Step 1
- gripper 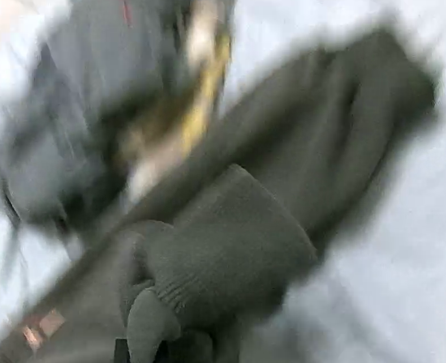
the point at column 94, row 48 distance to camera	34.1 centimeters
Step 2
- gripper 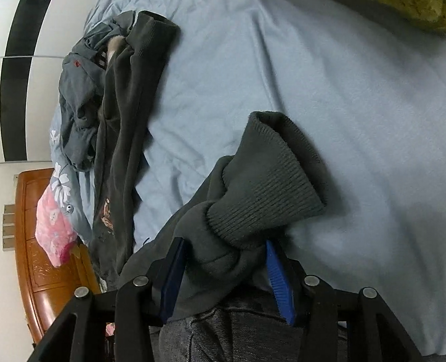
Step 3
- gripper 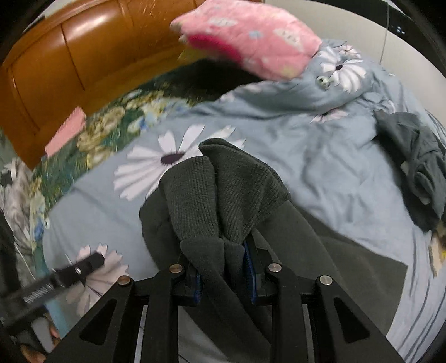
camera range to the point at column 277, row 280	6.4 centimeters
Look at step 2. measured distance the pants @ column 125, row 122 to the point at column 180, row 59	10.7 centimeters
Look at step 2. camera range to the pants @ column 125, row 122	24.1 centimeters
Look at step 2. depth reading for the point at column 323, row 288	6.7 centimeters
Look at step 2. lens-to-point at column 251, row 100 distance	15.9 centimeters
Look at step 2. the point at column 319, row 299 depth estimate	6.1 centimeters
